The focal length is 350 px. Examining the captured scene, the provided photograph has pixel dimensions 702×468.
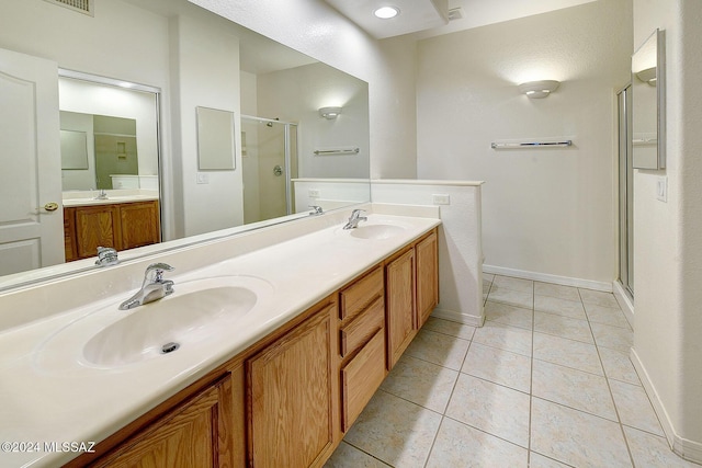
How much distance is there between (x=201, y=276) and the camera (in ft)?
4.30

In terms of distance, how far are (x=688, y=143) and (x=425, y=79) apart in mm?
2927

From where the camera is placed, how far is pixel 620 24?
2938 millimetres

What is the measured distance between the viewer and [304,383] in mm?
1081

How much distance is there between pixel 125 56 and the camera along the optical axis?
1.14m

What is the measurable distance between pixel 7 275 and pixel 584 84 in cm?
399

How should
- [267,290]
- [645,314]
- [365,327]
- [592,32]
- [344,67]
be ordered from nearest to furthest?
[267,290] → [365,327] → [645,314] → [344,67] → [592,32]

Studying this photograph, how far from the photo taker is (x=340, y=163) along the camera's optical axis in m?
2.50

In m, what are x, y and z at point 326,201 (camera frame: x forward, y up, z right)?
(2.36, 0.22, -0.17)

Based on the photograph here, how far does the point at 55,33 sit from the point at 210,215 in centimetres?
75

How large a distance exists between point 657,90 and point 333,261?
157cm

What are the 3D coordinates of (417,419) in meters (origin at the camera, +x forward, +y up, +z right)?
(1.66, -0.88, 0.32)

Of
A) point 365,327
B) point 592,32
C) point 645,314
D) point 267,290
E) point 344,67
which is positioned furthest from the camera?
point 592,32

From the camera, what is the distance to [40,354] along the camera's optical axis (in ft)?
2.53

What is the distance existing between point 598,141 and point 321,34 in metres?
2.60

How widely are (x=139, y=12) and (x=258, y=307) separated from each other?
3.54ft

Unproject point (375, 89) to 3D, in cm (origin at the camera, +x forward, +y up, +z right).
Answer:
(293, 122, 21)

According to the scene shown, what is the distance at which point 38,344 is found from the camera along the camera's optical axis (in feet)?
2.68

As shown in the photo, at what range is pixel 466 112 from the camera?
370 cm

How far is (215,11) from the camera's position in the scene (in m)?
1.50

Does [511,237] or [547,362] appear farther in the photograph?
[511,237]

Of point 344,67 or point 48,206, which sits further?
point 344,67
